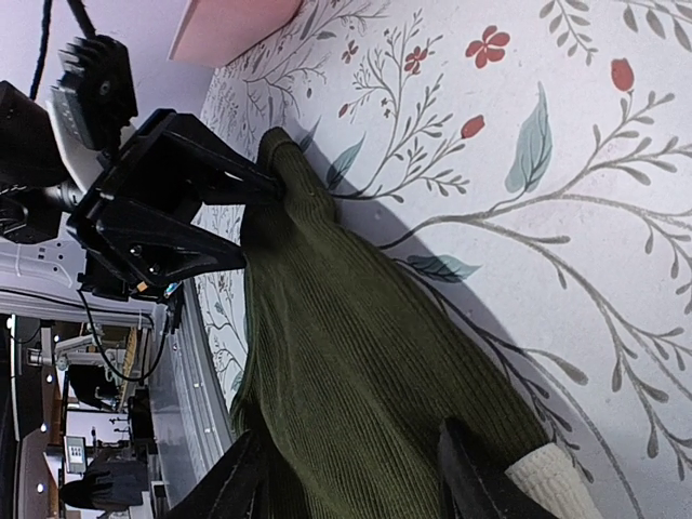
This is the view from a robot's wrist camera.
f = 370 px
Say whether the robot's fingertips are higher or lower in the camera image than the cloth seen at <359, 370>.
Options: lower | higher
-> lower
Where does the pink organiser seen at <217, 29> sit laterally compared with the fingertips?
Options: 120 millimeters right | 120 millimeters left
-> 120 millimeters left
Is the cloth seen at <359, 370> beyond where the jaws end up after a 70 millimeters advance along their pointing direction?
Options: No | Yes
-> No
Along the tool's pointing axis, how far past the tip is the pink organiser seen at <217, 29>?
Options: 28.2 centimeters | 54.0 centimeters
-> 28.2 centimeters
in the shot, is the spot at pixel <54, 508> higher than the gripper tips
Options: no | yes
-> no
